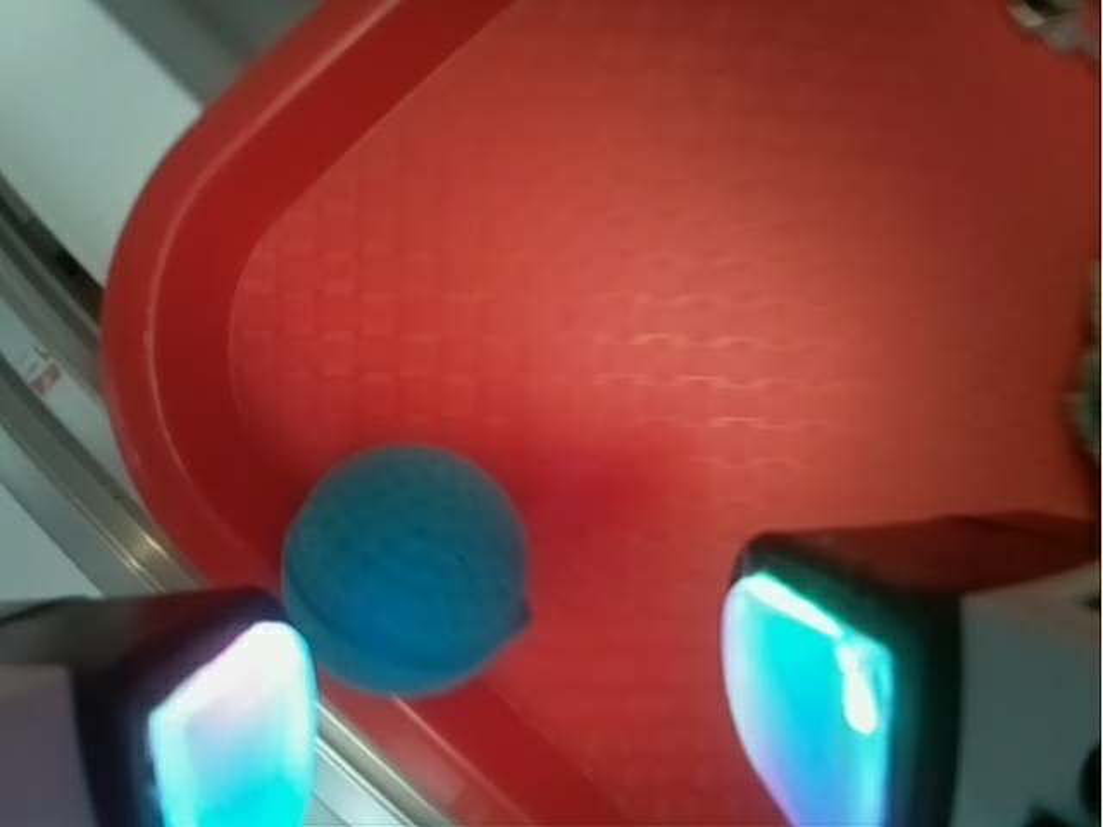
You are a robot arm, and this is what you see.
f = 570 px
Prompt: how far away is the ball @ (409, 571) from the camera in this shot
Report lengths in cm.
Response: Approx. 7.8 cm.

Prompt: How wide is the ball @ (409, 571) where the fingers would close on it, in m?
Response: Approx. 0.036 m.

